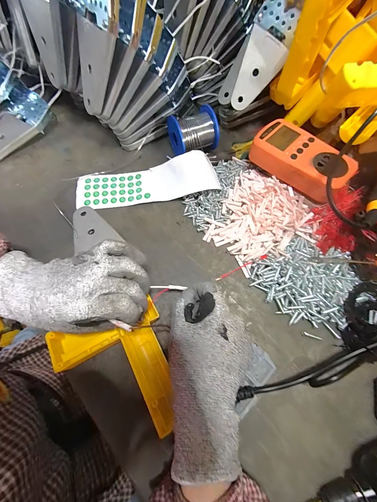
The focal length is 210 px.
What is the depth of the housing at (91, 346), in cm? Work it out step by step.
Endpoints: (47, 334), (170, 432)
Actual size ≈ 16.8 cm
Apparent size = √((170 - 47)² + (432 - 334)²) = 157 px
Distance from the camera = focal length · actual size / apparent size = 210 · 16.8 / 157 = 22.5 cm
